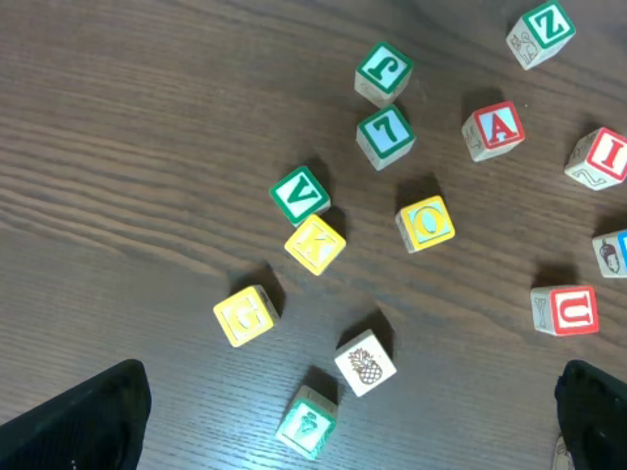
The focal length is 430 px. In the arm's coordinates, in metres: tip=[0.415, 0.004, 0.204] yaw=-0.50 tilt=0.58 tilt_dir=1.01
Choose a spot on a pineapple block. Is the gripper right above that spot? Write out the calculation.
Pineapple block: at (362, 359)
Going straight down, the gripper lands at: (336, 319)
Error right in the image ≈ 0.016 m
Error up in the image ≈ -0.023 m
Image right, in the arm's axes = (cos(yaw), sin(yaw)) = (cos(-0.50), sin(-0.50)) = (0.878, -0.479)
Image up, in the arm's axes = (-sin(yaw), cos(yaw)) = (0.479, 0.878)
Move = error right × image right + error up × image up = 0.016 × (0.878, -0.479) + (-0.023) × (0.479, 0.878) = (0.003, -0.028) m
New position = tip + move = (0.415, 0.004) + (0.003, -0.028) = (0.418, -0.024) m
Distance to move = √(0.003² + (-0.028)²) = 0.028 m
Lined up (within 0.02 m)? 0.028 ≥ 0.02, so no
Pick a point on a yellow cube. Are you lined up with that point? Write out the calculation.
Yellow cube: at (315, 243)
Going straight down, the gripper lands at: (336, 319)
Error right in the image ≈ -0.015 m
Error up in the image ≈ 0.051 m
Image right, in the arm's axes = (cos(yaw), sin(yaw)) = (cos(-0.50), sin(-0.50)) = (0.878, -0.479)
Image up, in the arm's axes = (-sin(yaw), cos(yaw)) = (0.479, 0.878)
Move = error right × image right + error up × image up = -0.015 × (0.878, -0.479) + 0.051 × (0.479, 0.878) = (0.011, 0.052) m
New position = tip + move = (0.415, 0.004) + (0.011, 0.052) = (0.426, 0.056) m
Distance to move = √(0.011² + 0.052²) = 0.053 m
Lined up (within 0.02 m)? 0.053 ≥ 0.02, so no
